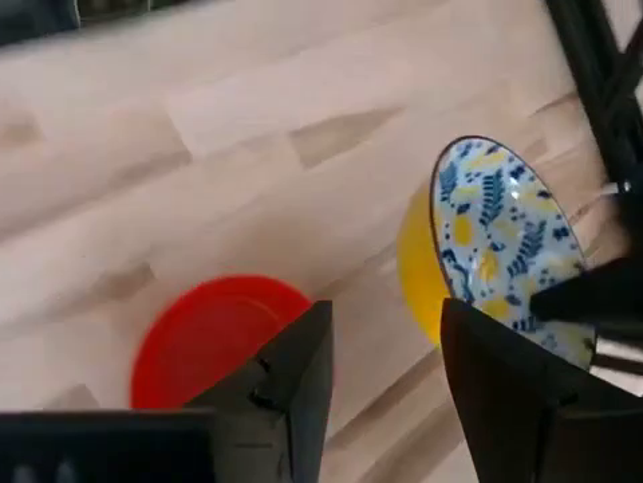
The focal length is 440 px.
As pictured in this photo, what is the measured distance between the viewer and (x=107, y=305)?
26.9 cm

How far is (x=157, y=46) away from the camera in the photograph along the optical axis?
0.955 feet

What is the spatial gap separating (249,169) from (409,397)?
22.2cm

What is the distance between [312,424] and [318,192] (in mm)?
267

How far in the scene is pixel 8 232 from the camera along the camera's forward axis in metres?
0.25

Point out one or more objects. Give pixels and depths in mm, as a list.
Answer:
- red mini bowl (216, 341): 291 mm

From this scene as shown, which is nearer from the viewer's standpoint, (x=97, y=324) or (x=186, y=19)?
(x=97, y=324)

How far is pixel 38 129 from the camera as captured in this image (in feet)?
0.85

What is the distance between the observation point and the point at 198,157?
0.30 m

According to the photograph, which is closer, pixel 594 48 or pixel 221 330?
pixel 221 330

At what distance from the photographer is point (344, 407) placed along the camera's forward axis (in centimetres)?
32.9

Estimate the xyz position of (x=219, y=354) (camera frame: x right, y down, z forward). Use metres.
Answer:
(-0.067, 0.075, 0.291)

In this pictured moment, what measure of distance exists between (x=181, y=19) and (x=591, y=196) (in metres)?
0.46

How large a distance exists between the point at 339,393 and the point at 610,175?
1.381 ft

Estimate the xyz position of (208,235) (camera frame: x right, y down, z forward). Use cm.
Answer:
(-7.5, -0.4, 29.7)

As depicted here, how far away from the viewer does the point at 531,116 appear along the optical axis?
1.459 ft

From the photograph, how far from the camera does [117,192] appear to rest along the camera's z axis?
275 millimetres

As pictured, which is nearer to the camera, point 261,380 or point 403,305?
point 261,380
